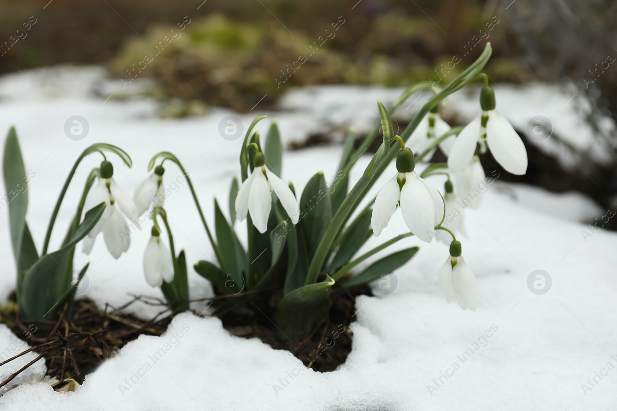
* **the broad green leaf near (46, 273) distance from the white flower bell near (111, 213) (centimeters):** 3
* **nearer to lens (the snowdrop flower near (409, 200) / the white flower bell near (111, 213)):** snowdrop flower
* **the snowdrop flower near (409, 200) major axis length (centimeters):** 3
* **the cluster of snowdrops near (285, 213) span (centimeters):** 17
